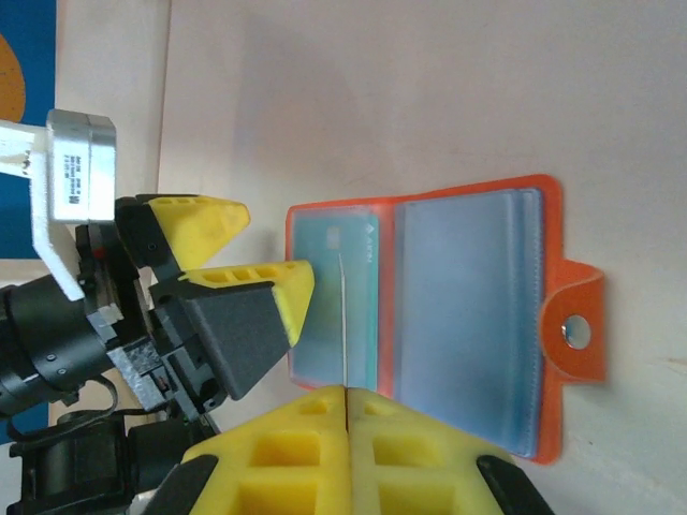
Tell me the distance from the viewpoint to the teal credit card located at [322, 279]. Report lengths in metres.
0.257
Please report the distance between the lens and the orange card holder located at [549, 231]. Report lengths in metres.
0.147
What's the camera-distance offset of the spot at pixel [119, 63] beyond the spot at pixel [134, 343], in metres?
0.412
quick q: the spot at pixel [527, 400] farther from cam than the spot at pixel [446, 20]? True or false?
False.
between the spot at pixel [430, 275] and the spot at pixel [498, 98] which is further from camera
spot at pixel [430, 275]
